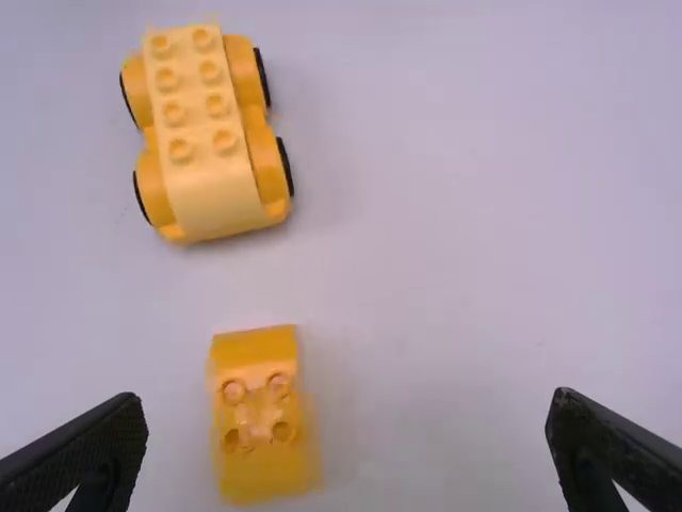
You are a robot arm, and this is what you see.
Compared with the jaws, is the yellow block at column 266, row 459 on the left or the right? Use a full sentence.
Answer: Compared with the jaws, the yellow block at column 266, row 459 is off to the left.
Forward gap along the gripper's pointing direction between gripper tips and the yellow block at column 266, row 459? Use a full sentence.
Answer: The axial distance from the jaws to the yellow block at column 266, row 459 is 24 mm.
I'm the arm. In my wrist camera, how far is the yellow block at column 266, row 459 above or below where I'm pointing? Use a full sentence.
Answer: From the hand camera's perspective, the yellow block at column 266, row 459 is offset from the gripper centerline by 45 mm down.
